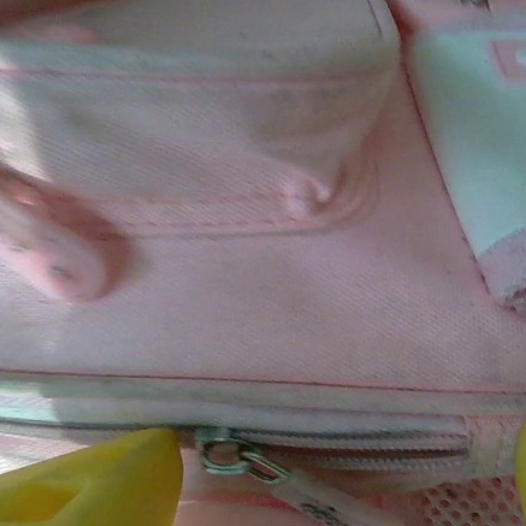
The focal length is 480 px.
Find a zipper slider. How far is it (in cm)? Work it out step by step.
Pixel: (47, 253)
Edge pixels: (0, 258), (38, 208)
Size in the image = √((38 − 0)² + (258 − 208)²) = 63 px
Physical size ≈ 1.2 cm
Distance = focal length × physical size / size in the image = 480 × 1.2 / 63 = 9.1 cm
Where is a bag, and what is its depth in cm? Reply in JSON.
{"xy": [356, 331], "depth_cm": 9.7}
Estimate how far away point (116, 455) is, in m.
0.078
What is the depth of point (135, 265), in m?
0.099
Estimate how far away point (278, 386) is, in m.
0.093
